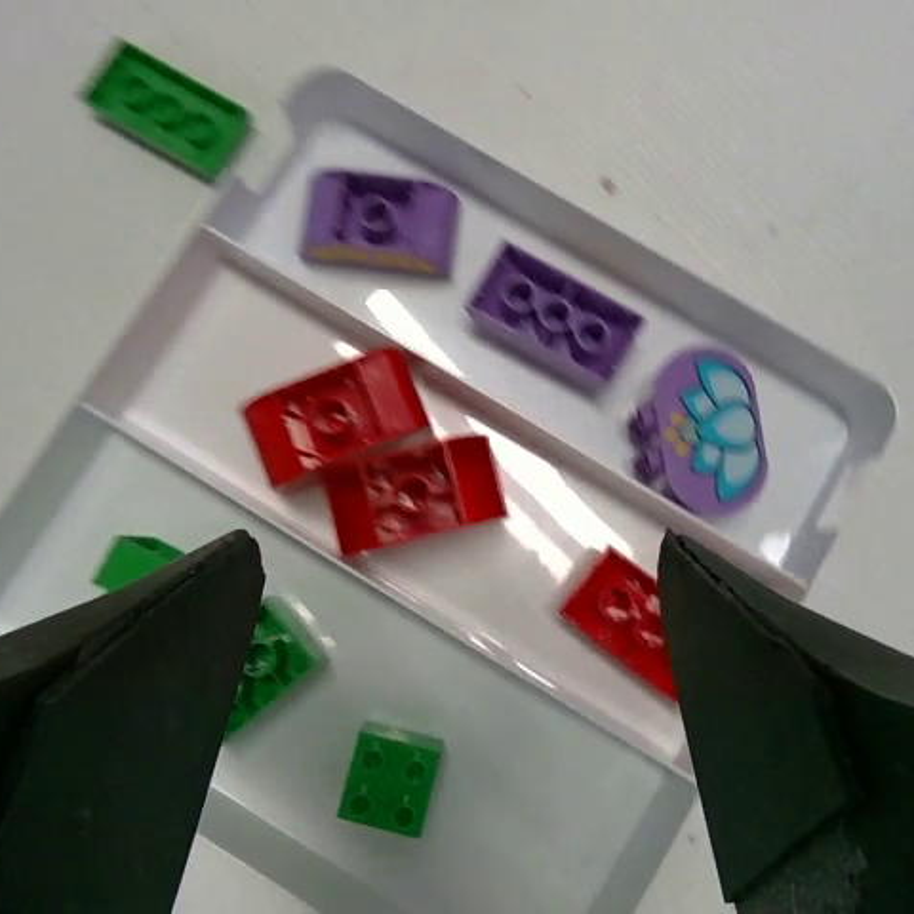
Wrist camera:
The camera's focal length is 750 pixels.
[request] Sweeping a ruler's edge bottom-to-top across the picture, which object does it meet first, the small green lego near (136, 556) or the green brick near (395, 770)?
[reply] the green brick
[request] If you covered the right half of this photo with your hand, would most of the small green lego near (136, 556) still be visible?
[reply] yes
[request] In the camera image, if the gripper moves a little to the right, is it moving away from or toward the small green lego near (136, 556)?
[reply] away from
